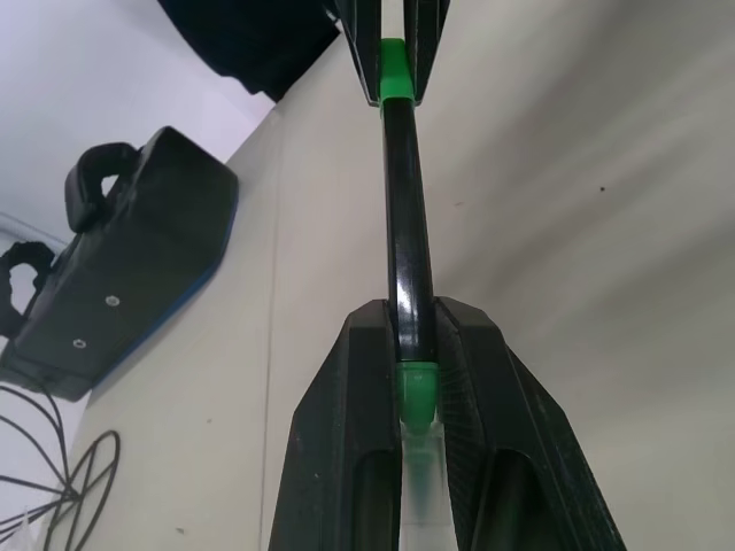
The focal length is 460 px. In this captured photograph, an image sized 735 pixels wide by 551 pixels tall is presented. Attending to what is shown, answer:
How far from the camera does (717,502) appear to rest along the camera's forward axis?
0.380 feet

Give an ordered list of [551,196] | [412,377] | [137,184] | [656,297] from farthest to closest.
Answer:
[137,184] > [551,196] > [656,297] > [412,377]

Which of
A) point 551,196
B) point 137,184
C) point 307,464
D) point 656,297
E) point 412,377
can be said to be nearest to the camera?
point 307,464

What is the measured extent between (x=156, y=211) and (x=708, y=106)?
439 mm

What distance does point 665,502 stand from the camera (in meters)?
0.123

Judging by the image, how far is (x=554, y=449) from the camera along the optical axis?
2.38 inches

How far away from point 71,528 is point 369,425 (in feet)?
1.668

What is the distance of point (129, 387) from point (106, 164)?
0.257 m

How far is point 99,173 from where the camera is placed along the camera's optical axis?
1.639ft

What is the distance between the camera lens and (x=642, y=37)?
0.208 metres

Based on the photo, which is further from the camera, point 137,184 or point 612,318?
point 137,184

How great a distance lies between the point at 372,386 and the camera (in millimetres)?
68

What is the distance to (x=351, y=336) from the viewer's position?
0.258ft

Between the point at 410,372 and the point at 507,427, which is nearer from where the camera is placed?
the point at 507,427

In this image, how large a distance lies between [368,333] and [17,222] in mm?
1116

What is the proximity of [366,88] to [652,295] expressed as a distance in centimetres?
11.5

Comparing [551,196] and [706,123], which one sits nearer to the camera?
[706,123]

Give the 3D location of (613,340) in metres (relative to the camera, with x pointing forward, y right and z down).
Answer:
(0.153, 0.083, 0.020)

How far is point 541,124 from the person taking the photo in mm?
229

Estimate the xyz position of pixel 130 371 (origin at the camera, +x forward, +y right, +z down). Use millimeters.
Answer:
(532, -282, 108)

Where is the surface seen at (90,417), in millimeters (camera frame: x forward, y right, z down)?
(560, -348, 172)

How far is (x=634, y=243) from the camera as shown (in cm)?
16.3

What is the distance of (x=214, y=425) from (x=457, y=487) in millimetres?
295
